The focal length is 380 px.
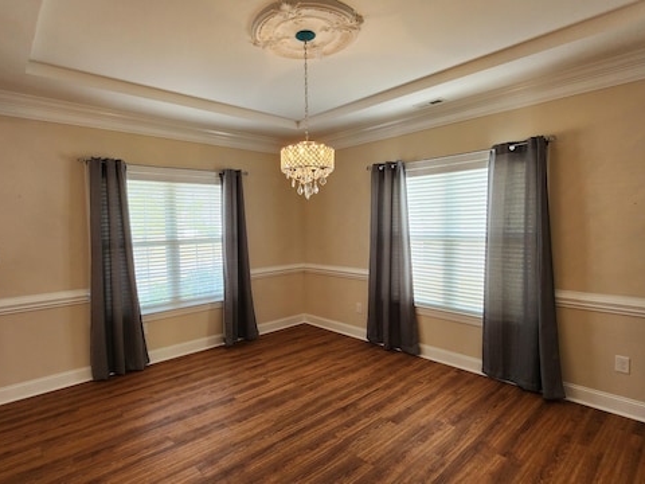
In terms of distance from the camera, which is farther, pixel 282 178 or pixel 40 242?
pixel 282 178

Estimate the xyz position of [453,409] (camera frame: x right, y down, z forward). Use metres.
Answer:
(1.00, 1.29, 2.97)

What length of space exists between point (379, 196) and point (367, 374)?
1.87 meters

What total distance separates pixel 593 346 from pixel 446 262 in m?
1.30

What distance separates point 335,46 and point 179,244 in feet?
8.56

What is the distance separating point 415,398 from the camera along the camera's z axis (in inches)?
124

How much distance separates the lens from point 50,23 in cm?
202

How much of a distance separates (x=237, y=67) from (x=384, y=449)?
285 centimetres

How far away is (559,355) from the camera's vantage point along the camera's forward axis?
124 inches

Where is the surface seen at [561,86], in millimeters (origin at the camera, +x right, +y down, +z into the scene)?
(1829, -1201, 3054)

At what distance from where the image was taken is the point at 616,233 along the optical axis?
9.56 ft

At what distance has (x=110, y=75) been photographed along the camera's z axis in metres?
2.80

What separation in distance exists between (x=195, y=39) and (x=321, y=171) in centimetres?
116

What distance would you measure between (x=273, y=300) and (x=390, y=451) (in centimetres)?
281

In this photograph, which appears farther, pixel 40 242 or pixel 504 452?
pixel 40 242

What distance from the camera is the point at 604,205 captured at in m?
2.95

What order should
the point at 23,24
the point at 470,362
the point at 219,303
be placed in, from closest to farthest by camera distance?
the point at 23,24
the point at 470,362
the point at 219,303

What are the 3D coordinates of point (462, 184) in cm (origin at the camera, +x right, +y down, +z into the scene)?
(132, -55, 369)

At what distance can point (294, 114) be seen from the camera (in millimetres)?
4042

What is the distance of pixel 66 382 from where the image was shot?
3.23 metres

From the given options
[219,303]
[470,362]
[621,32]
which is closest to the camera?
[621,32]

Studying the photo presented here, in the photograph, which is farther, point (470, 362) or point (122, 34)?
point (470, 362)

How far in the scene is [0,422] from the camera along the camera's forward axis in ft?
8.61
